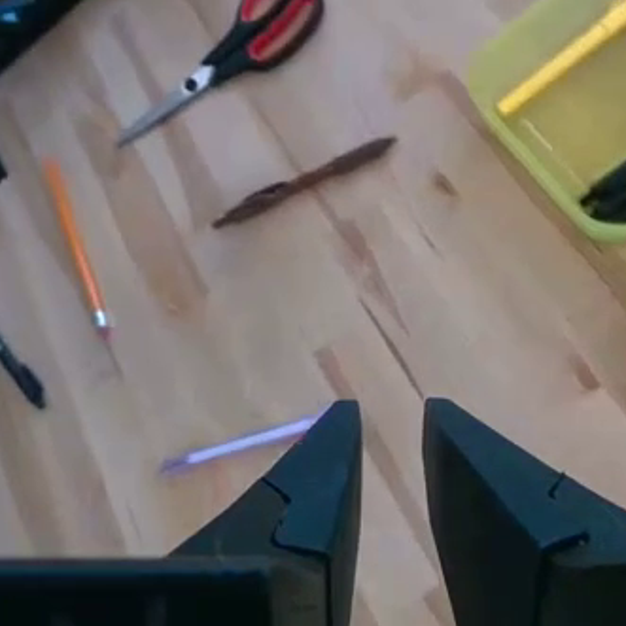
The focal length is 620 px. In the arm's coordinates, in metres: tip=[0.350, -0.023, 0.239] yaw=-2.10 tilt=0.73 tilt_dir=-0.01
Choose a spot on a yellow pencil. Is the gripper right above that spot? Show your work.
Yellow pencil: pixel (575, 52)
Where the gripper would land: (549, 472)
Gap right in the image ≈ 0.035 m
Gap up in the image ≈ 0.239 m
Image right, in the arm's axes = (cos(yaw), sin(yaw)) = (cos(-2.10), sin(-2.10)) = (-0.505, -0.863)
Image up, in the arm's axes = (-sin(yaw), cos(yaw)) = (0.863, -0.505)
Move = gap right · image right + gap up · image up = 0.035 · (-0.505, -0.863) + 0.239 · (0.863, -0.505) = (0.189, -0.151) m
Goal = tip + move = (0.350, -0.023) + (0.189, -0.151) = (0.539, -0.174) m
Distance to move = √(0.189² + (-0.151)²) = 0.242 m
Lined up (within 0.02 m)? 0.242 ≥ 0.02, so no
